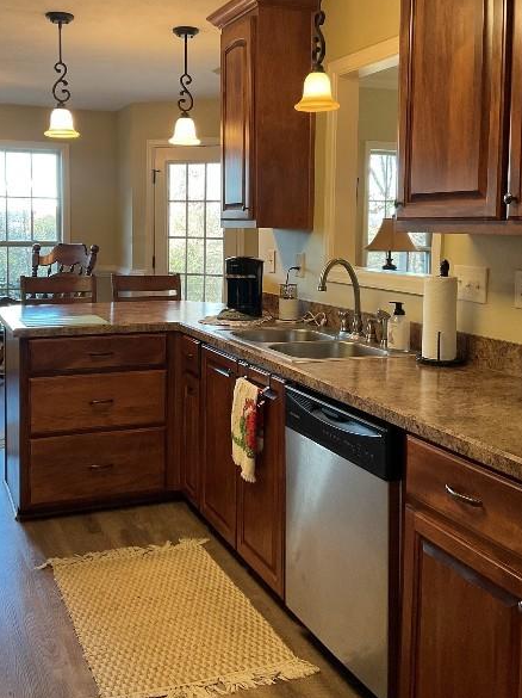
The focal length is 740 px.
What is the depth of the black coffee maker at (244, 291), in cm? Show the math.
Edges: (244, 256), (243, 315)
Physical span ~ 29.2 cm
Apparent span = sqrt((244 - 243)**2 + (315 - 256)**2) = 59 px
Distance = focal length * physical span / apparent span = 740 * 29.2 / 59 = 366.2 cm
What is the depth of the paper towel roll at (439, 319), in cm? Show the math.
Edges: (439, 276), (438, 362)
Physical span ~ 27.0 cm
Apparent span = sqrt((439 - 438)**2 + (362 - 276)**2) = 86 px
Distance = focal length * physical span / apparent span = 740 * 27.0 / 86 = 232.3 cm
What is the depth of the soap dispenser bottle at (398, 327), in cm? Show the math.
Edges: (398, 301), (398, 352)
Physical span ~ 18.5 cm
Apparent span = 352 - 301 = 51 px
Distance = focal length * physical span / apparent span = 740 * 18.5 / 51 = 268.4 cm
